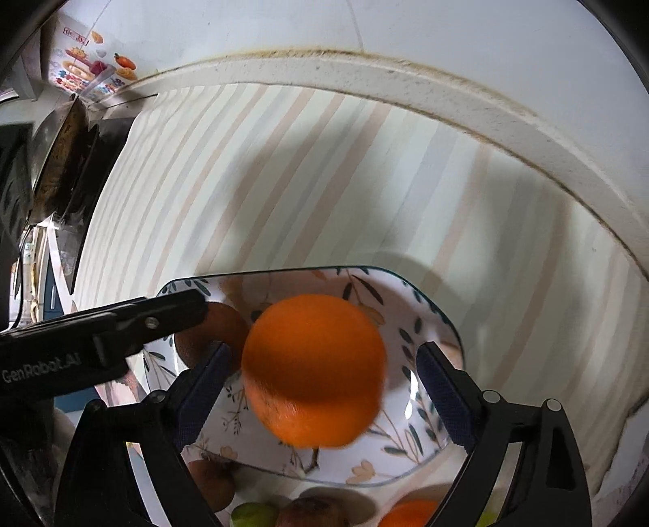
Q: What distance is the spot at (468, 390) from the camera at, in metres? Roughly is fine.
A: around 0.07 m
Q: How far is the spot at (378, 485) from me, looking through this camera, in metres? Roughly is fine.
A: around 0.13 m
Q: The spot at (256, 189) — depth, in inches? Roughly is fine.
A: around 8 in
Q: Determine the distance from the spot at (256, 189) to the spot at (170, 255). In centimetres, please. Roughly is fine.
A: around 11 cm
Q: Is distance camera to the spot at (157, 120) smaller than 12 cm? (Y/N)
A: N
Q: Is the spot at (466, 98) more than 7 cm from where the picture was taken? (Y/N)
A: Y
